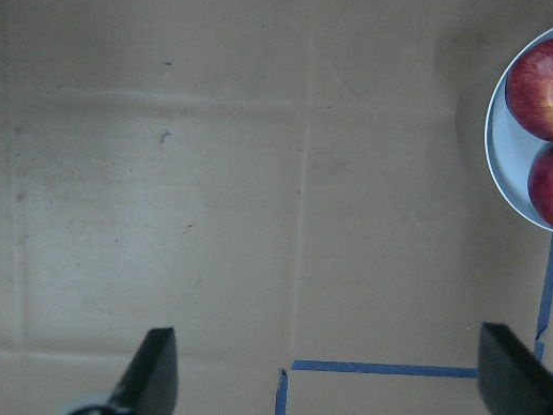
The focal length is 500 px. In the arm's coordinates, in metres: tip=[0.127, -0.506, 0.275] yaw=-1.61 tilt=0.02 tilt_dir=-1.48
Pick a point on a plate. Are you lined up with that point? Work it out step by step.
Plate: at (512, 148)
Going straight down, the gripper lands at: (298, 194)
Offset right in the picture ≈ 0.181 m
Offset up in the picture ≈ 0.038 m
Picture right, in the arm's axes = (cos(yaw), sin(yaw)) = (cos(-1.61), sin(-1.61)) = (-0.039, -0.999)
Picture up, in the arm's axes = (-sin(yaw), cos(yaw)) = (0.999, -0.039)
Move = offset right × picture right + offset up × picture up = 0.181 × (-0.039, -0.999) + 0.038 × (0.999, -0.039) = (0.031, -0.182) m
Goal = tip + move = (0.127, -0.506) + (0.031, -0.182) = (0.158, -0.688) m
Distance to move = √(0.031² + (-0.182)²) = 0.185 m
Lined up (within 0.02 m)? 0.185 ≥ 0.02, so no
